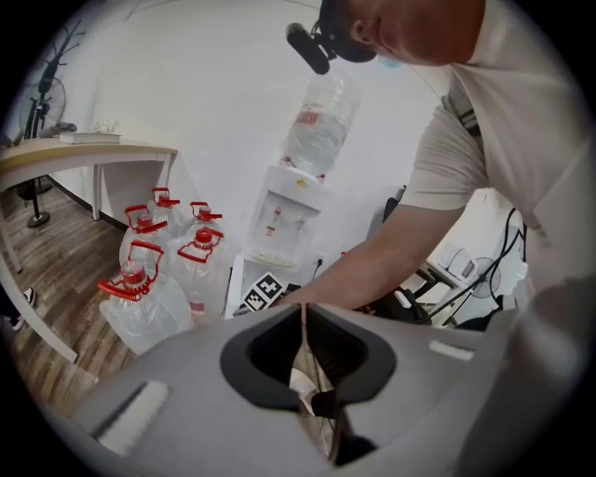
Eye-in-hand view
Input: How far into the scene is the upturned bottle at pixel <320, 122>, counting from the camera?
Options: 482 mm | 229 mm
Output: 482 mm
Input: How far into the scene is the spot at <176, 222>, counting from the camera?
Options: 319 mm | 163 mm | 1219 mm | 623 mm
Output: 623 mm
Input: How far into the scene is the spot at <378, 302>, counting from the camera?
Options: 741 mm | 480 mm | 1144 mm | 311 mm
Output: 741 mm
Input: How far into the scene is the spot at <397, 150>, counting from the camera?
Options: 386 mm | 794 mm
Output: 794 mm
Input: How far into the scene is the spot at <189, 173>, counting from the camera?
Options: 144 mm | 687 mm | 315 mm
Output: 687 mm
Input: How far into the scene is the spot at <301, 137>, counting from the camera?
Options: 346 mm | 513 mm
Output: 513 mm
